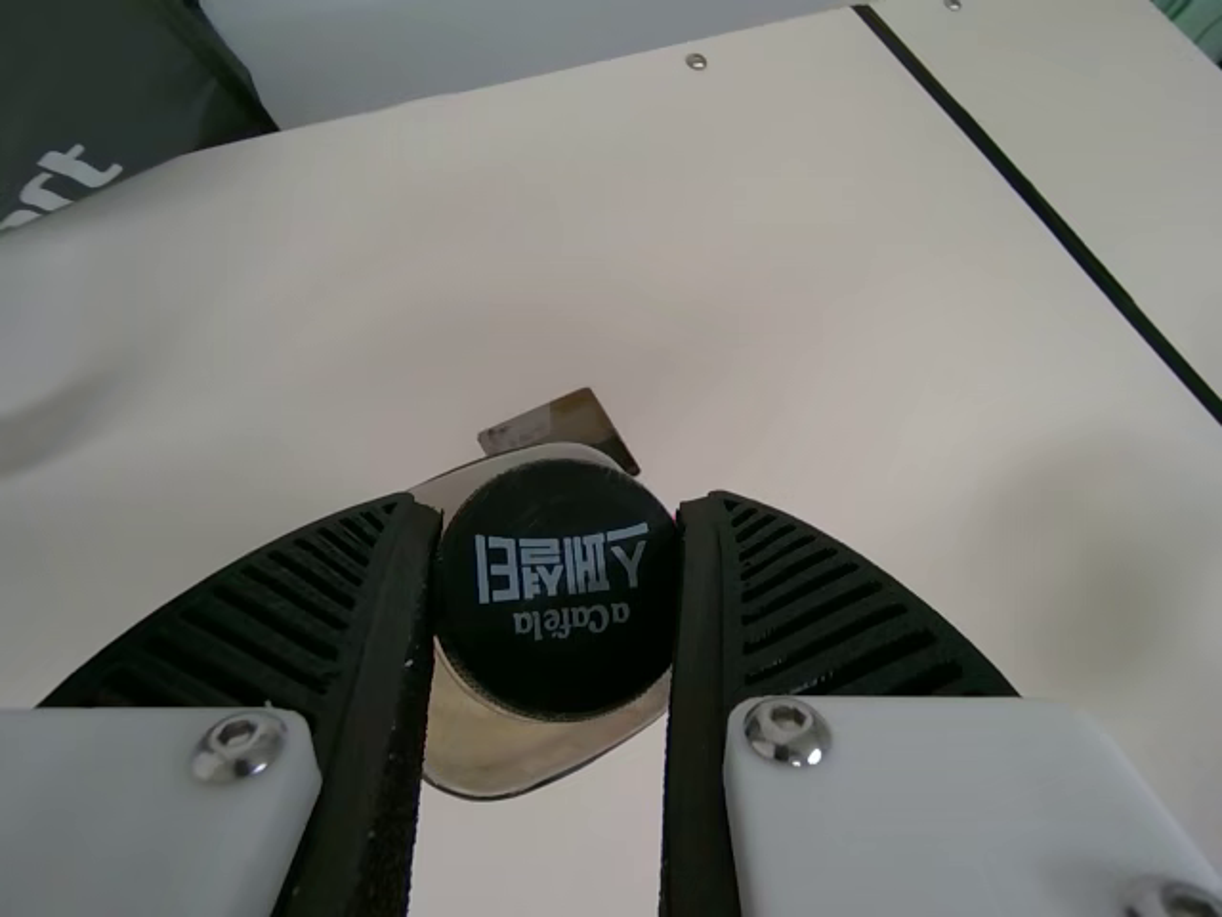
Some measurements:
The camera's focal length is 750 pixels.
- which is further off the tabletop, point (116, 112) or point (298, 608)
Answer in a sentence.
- It's point (298, 608).
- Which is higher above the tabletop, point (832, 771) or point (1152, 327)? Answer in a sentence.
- Point (832, 771) is higher.
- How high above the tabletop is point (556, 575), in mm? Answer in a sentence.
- It's 208 millimeters up.
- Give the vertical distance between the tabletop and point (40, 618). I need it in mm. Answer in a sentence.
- Its height is 0 millimeters.
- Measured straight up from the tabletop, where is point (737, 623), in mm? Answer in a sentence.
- It's 230 millimeters up.
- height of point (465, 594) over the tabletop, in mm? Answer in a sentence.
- Its height is 206 millimeters.
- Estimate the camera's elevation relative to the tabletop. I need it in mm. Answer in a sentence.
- The camera is at 316 millimeters.
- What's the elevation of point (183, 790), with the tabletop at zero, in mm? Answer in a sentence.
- It's 242 millimeters up.
